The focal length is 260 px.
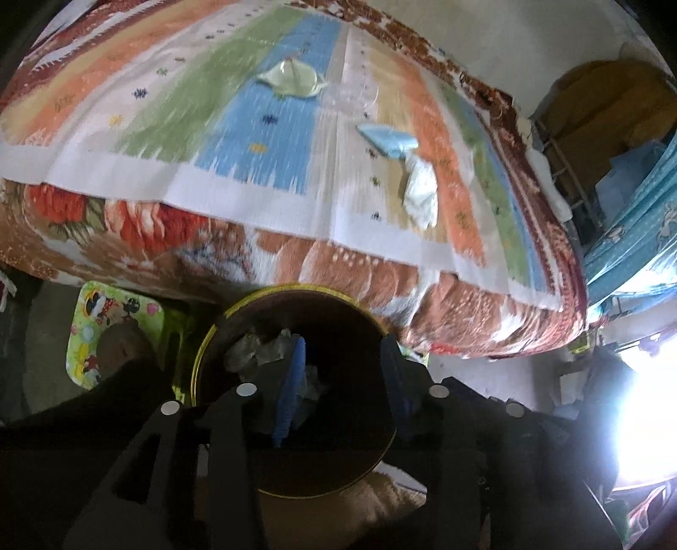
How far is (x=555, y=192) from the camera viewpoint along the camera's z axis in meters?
0.794

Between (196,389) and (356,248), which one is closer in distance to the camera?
(196,389)

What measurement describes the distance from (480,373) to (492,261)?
100.7 cm

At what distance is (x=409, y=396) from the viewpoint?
7.7 centimetres

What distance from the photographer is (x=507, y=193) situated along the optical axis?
1.836ft

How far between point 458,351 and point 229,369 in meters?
0.437

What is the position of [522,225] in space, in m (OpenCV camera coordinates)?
(0.463, -0.139, 0.543)

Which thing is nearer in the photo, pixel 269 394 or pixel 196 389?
pixel 269 394

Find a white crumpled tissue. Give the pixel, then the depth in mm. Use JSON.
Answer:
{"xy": [421, 193], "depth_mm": 324}

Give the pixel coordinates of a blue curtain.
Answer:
(631, 237)

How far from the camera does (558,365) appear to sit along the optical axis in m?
1.735

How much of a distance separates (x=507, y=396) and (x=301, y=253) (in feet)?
5.213

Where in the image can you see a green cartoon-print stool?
[85,319]

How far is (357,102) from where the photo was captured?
0.372m

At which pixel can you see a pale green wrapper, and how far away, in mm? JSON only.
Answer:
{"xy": [292, 78], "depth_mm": 271}

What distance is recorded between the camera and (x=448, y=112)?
23.33 inches

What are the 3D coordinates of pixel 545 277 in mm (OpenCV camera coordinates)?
(512, -5, 512)

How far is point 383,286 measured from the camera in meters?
0.297

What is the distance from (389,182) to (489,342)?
357 mm

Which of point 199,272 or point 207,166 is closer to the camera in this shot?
point 207,166

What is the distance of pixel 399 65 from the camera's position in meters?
0.575

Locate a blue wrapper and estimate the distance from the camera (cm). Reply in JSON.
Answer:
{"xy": [387, 140], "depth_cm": 33.6}
